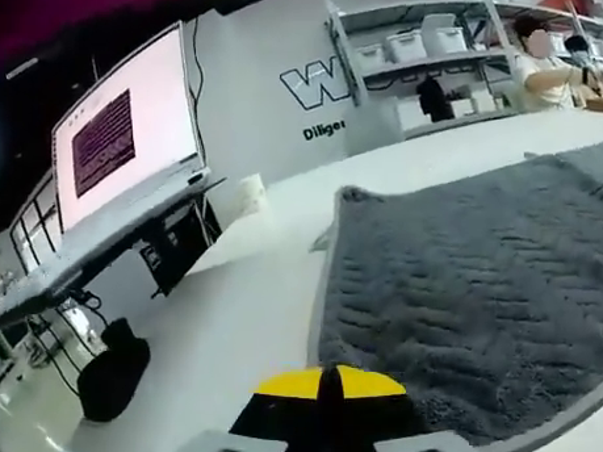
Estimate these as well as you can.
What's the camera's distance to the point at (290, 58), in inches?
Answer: 95.7 in, roughly.
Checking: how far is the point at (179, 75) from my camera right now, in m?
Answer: I'd say 0.305 m.
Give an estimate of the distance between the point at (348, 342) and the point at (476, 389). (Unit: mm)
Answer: About 78 mm apart.
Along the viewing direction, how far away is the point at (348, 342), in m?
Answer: That's 0.148 m.
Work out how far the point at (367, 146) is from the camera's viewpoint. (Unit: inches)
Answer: 74.3 in, roughly.
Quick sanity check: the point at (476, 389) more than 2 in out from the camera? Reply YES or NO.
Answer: YES
